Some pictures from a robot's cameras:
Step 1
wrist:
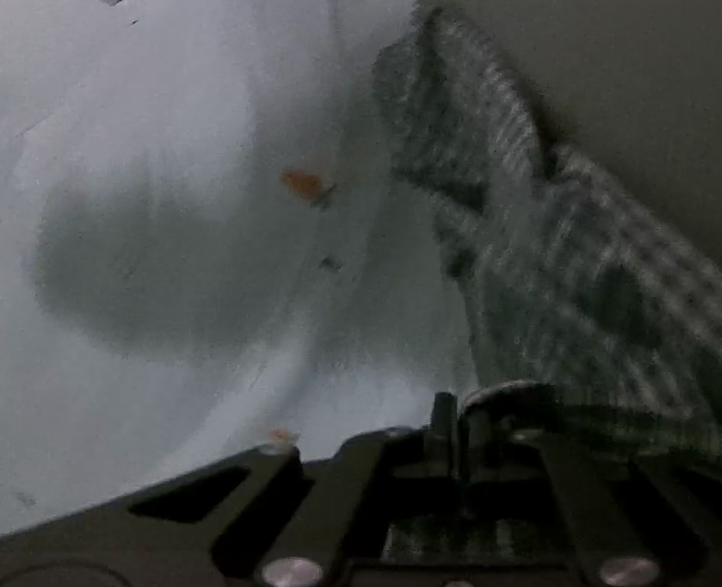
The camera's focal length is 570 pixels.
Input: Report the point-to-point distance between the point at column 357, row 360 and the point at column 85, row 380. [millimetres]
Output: The point at column 85, row 380 lies at a distance from the point at column 357, row 360 of about 360 mm.
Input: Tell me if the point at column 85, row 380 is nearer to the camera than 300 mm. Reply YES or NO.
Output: NO
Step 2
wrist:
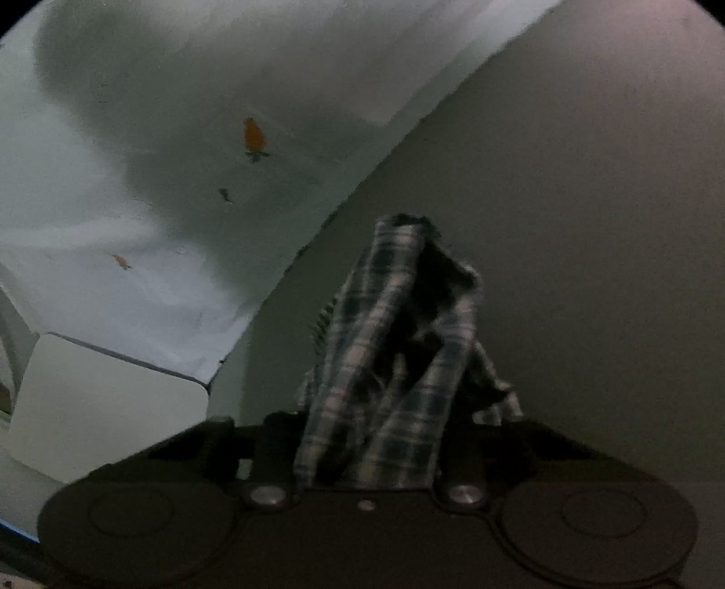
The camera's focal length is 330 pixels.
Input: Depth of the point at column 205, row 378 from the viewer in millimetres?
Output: The distance from the camera to the point at column 205, row 378 is 771 mm.
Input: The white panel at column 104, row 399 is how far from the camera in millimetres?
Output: The white panel at column 104, row 399 is at a depth of 622 mm.
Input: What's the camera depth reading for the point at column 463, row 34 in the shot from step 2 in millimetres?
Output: Relative to the camera, the point at column 463, row 34 in the shot from step 2 sits at a depth of 275 mm.
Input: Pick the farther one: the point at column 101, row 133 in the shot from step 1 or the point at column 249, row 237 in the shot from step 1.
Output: Of the point at column 101, row 133 in the shot from step 1 and the point at column 249, row 237 in the shot from step 1, the more distant from the viewpoint is the point at column 249, row 237 in the shot from step 1.
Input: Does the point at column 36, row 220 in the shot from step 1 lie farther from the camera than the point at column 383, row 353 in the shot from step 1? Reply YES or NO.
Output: NO
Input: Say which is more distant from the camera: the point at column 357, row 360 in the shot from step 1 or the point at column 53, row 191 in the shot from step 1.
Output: Of the point at column 357, row 360 in the shot from step 1 and the point at column 53, row 191 in the shot from step 1, the camera is farther from the point at column 357, row 360 in the shot from step 1.
